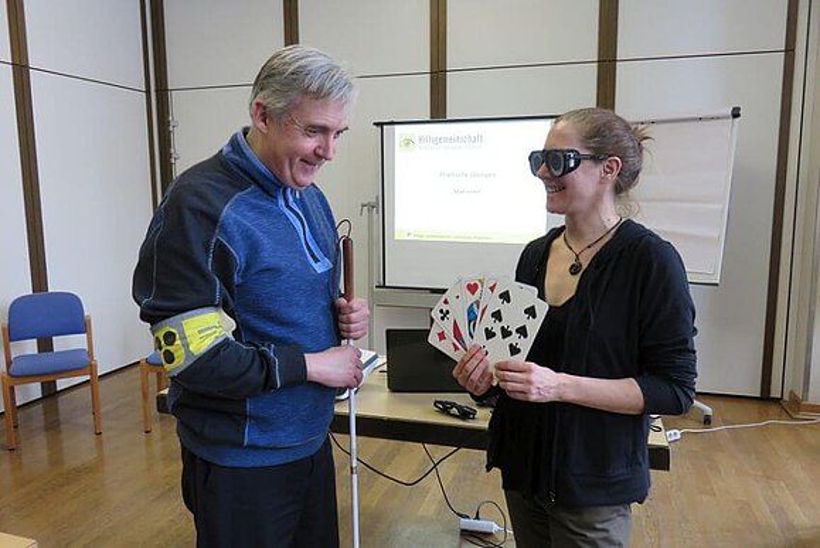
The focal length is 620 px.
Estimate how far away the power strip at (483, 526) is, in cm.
269.5
